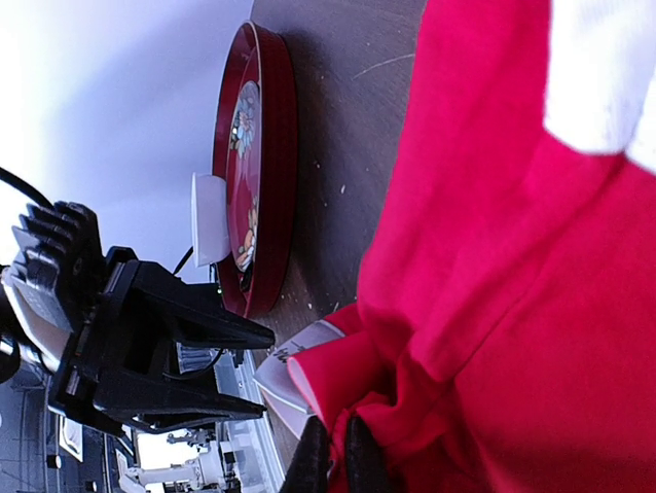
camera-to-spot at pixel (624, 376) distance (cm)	4.8
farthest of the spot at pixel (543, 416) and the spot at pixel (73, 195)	spot at pixel (73, 195)
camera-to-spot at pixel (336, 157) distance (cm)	17.3
